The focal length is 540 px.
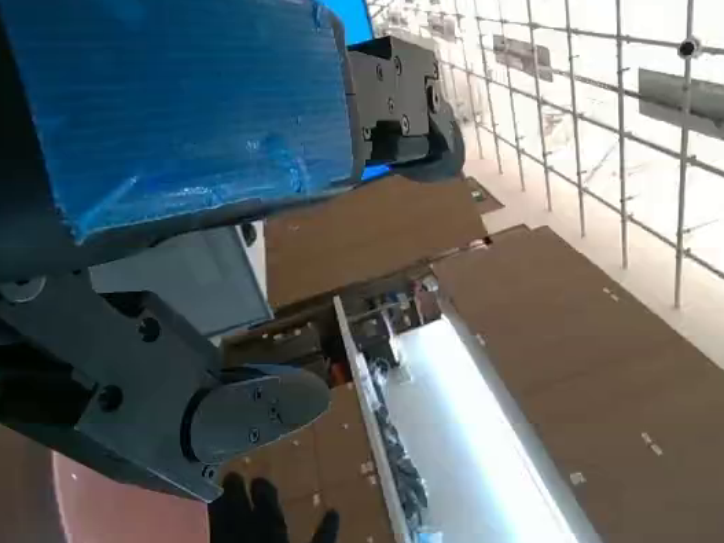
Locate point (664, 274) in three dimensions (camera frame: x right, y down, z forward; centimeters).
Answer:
(184.9, 1.8, 326.6)

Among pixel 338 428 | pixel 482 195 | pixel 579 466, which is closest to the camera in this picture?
pixel 579 466

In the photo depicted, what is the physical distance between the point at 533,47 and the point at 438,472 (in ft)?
9.974

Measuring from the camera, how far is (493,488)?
8.199ft

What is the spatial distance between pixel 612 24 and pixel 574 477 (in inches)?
100.31

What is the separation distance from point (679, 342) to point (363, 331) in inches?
67.04

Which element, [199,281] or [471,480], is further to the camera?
[471,480]

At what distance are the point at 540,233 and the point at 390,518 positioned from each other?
2.096 metres

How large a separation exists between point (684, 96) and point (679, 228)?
29.02 inches

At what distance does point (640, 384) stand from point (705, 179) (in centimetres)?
121.8

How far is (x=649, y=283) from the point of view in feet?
10.698

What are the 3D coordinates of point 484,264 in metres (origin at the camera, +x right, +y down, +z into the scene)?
(0.767, -0.041, 3.385)

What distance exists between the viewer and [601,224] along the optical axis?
378.1 centimetres

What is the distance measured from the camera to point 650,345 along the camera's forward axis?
2.518m

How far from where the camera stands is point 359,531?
2.189 m

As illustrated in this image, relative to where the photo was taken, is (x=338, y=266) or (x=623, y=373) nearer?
(x=623, y=373)

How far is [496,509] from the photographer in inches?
95.06

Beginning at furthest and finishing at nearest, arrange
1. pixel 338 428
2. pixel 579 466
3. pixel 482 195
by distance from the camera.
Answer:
pixel 482 195 → pixel 338 428 → pixel 579 466

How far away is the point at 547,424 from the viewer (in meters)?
2.333

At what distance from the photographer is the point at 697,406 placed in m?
2.189

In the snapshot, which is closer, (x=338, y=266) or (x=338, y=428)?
(x=338, y=428)

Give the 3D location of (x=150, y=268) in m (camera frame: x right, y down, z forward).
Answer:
(-0.437, -0.005, 1.116)

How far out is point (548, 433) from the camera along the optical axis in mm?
2294
